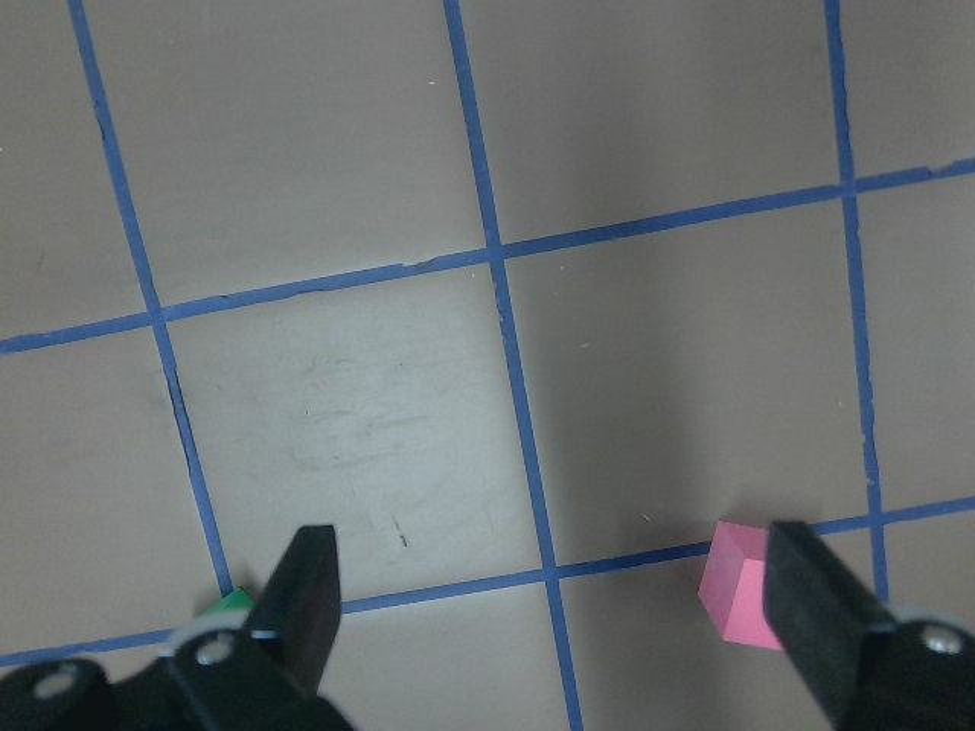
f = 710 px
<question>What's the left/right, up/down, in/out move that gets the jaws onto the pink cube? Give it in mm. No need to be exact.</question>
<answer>right by 134 millimeters; down by 161 millimeters; forward by 279 millimeters</answer>
